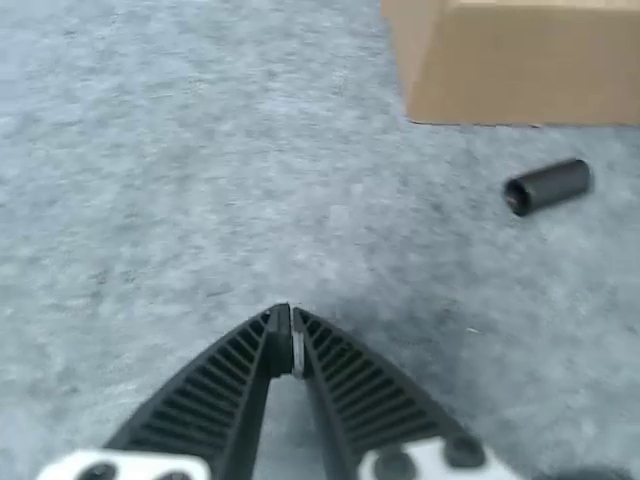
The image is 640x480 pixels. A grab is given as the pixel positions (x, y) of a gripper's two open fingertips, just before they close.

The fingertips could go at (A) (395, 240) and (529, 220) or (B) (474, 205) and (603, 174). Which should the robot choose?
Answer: B

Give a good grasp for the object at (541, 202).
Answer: [[479, 200], [604, 186]]

